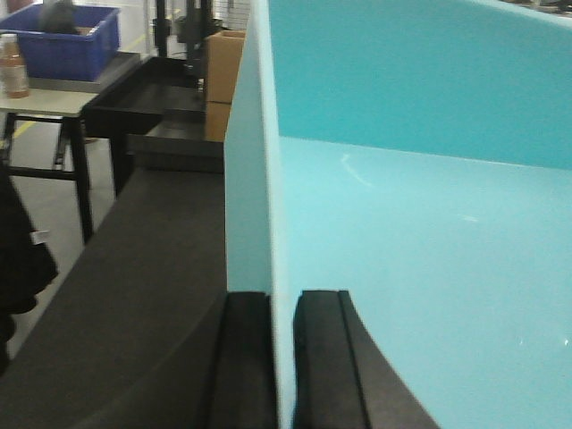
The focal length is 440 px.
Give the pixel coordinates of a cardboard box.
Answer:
(224,63)

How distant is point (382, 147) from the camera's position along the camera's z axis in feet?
0.91

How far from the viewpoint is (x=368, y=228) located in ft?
0.81

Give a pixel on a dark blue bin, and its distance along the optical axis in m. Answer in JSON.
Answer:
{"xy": [63, 46], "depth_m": 1.519}

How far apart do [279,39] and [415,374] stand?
0.18 m

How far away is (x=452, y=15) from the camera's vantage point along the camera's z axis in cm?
24.7

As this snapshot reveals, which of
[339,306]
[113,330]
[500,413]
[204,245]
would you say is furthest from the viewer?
[204,245]

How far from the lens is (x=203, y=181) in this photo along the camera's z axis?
40.27 inches

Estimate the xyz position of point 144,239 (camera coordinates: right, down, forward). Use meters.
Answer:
(-0.238, 0.079, 0.806)

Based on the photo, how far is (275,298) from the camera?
97 mm

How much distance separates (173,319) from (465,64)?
0.54 meters

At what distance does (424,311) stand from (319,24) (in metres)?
0.16

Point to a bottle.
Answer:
[11, 67]

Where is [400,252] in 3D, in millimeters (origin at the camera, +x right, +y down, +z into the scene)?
(68, 31, 242)

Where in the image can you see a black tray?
(153, 99)

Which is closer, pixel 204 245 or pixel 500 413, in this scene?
pixel 500 413

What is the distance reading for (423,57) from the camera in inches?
9.37

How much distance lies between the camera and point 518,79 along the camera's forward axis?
0.25 metres

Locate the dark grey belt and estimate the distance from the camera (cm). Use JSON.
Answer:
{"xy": [135, 296], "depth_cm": 67.1}

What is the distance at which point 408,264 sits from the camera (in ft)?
0.79

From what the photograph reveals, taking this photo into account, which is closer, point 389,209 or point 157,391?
point 157,391

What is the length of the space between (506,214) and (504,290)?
0.05 meters

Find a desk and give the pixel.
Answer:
[54, 100]
